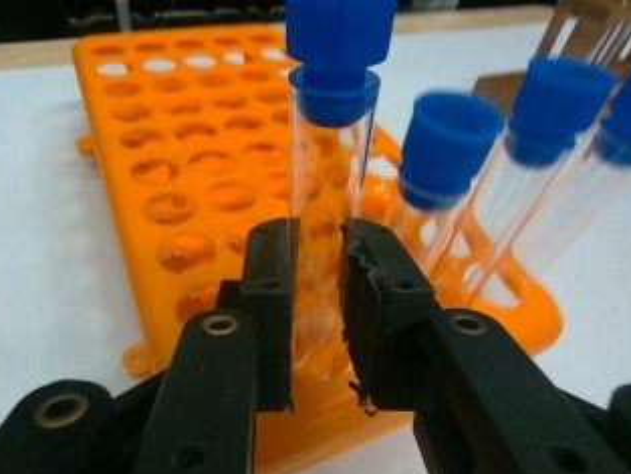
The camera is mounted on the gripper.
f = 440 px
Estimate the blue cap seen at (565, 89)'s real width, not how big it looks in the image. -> roughly 1.5 cm
